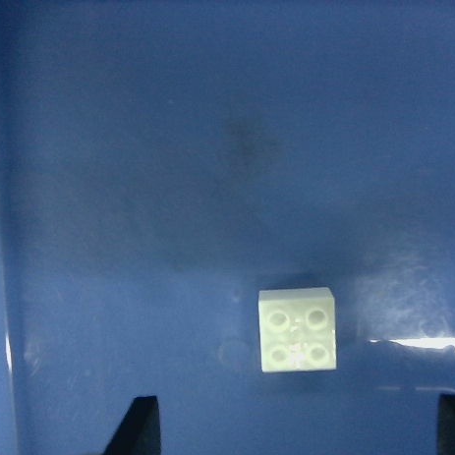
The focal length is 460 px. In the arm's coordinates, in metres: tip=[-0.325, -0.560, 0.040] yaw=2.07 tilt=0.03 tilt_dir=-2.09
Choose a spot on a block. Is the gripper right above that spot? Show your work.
Block: pixel (296, 318)
Going straight down, the gripper lands at: (295, 364)
Gap right in the image ≈ 0.001 m
Gap up in the image ≈ 0.020 m
Image right, in the arm's axes = (cos(yaw), sin(yaw)) = (cos(2.07), sin(2.07)) = (-0.479, 0.878)
Image up, in the arm's axes = (-sin(yaw), cos(yaw)) = (-0.878, -0.479)
Move = gap right × image right + gap up × image up = 0.001 × (-0.479, 0.878) + 0.020 × (-0.878, -0.479) = (-0.018, -0.009) m
Target = tip + move = (-0.325, -0.560) + (-0.018, -0.009) = (-0.343, -0.569) m
Length of the move = √((-0.018)² + (-0.009)²) = 0.02012 m
Lined up (within 0.02 m)? 0.02012 ≥ 0.02, so no
